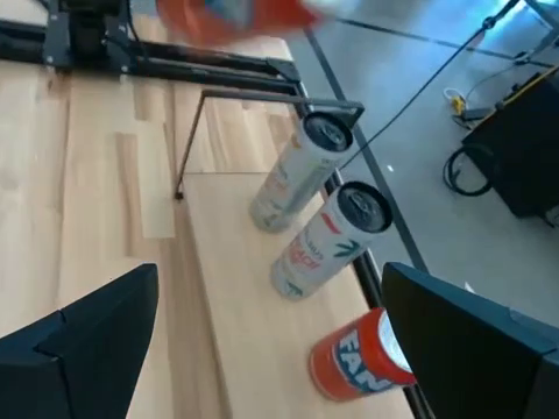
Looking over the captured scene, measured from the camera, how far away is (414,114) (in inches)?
103.18

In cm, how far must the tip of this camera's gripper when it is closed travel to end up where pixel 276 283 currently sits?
33.0

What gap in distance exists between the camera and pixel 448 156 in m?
2.463

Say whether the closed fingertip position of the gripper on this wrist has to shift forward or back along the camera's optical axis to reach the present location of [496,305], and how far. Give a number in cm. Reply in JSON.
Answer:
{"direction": "back", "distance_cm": 2.8}

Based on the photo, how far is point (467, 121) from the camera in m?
2.815

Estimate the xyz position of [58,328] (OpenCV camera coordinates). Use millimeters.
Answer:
(-39, 21, 62)

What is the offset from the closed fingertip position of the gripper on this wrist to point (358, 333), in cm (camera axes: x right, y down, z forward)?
(6.8, 8.8, 22.3)

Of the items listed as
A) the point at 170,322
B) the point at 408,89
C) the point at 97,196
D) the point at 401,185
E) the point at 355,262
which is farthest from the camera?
the point at 408,89

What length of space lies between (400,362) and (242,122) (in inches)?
18.11

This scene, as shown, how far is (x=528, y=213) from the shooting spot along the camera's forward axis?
2317mm

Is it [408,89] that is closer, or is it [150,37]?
[150,37]

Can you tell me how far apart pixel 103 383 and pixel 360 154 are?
216.7cm

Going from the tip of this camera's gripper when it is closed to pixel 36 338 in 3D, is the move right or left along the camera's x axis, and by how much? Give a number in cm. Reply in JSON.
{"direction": "left", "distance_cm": 4.0}

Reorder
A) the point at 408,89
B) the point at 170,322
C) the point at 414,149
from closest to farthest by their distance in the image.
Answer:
the point at 170,322 < the point at 414,149 < the point at 408,89

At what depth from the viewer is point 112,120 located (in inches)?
21.33

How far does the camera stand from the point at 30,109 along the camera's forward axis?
49.6 centimetres

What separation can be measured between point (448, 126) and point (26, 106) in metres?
2.693

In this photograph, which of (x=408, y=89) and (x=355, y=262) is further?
(x=408, y=89)

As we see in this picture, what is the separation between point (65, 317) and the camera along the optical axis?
0.067 meters

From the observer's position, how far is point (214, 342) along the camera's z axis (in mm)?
382

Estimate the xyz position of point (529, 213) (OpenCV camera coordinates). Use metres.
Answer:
(1.432, 0.024, 2.314)

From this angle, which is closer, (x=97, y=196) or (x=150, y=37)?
(x=97, y=196)

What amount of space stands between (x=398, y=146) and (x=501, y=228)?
2.382 feet

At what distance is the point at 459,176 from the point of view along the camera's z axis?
233.3cm

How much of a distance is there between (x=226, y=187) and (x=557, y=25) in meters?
4.525

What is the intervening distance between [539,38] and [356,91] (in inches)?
112.67

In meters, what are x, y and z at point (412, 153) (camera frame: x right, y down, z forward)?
(0.792, -0.338, 2.351)
